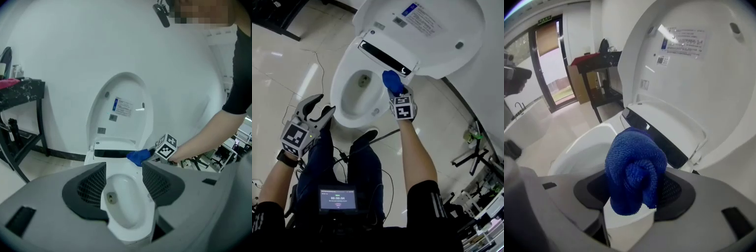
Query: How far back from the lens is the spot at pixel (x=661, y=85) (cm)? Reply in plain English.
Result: Looks like 21.5 cm.
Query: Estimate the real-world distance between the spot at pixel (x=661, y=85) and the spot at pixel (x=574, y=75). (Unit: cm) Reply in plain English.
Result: About 206.2 cm, straight-line.
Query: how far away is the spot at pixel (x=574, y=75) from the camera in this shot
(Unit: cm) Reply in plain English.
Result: It's 131.7 cm away.
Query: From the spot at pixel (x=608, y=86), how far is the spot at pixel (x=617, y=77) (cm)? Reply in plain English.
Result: It comes to 36.8 cm.
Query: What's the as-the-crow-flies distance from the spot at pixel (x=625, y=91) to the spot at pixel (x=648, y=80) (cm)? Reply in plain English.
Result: 12.4 cm
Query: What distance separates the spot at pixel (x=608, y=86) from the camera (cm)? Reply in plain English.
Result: It's about 90.7 cm away.
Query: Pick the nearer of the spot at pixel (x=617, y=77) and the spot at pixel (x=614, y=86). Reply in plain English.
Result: the spot at pixel (x=617, y=77)
